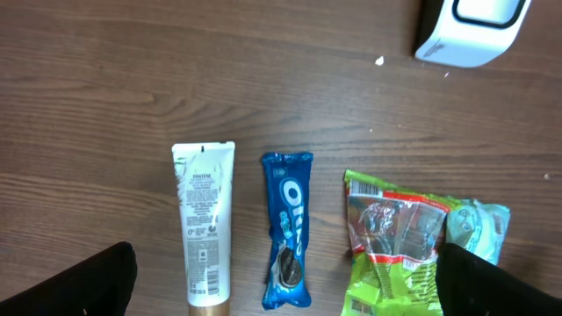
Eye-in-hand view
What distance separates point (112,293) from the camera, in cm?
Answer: 8.3cm
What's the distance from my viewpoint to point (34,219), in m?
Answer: 0.358m
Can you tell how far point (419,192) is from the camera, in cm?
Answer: 37.1cm
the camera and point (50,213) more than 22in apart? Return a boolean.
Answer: false
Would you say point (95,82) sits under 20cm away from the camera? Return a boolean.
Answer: false
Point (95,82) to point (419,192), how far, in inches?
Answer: 17.2in
